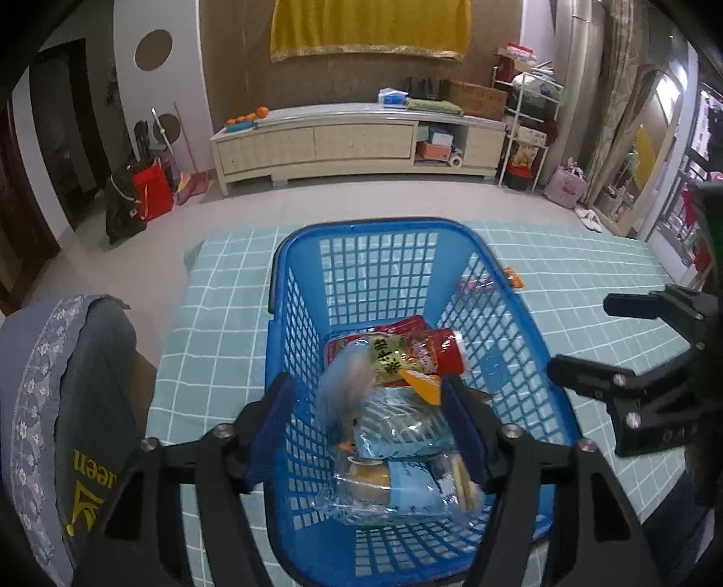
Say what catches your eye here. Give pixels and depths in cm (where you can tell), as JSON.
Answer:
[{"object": "blurred bluish packet", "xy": [345, 384], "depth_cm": 21.3}, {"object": "orange packet", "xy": [424, 385], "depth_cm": 18.8}, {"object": "round bun", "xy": [368, 473], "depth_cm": 15.8}, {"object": "red packet", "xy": [445, 350], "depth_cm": 24.8}, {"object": "yellow-green packet", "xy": [390, 356], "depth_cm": 25.7}, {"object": "grey-blue cushion", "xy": [68, 406]}]

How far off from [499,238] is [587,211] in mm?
1745

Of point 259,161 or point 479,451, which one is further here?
point 259,161

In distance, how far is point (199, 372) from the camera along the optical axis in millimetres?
268

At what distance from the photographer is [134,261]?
3.471 feet

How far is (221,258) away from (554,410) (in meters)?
0.454

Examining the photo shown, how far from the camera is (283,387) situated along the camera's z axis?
0.101 m

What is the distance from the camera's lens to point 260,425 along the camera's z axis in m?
0.078

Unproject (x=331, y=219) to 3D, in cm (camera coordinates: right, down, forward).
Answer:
(-15.8, -38.1, 121.7)

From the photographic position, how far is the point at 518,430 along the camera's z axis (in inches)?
2.83

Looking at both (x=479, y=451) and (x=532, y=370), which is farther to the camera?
(x=532, y=370)

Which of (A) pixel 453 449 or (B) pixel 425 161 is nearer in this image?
(A) pixel 453 449

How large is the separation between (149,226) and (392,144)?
4.955ft

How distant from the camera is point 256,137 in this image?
118.0 cm

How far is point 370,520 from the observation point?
0.431ft

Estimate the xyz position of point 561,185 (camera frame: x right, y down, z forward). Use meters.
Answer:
(1.299, -0.779, 1.384)

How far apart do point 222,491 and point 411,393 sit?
0.562ft

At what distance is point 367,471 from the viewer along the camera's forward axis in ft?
0.525
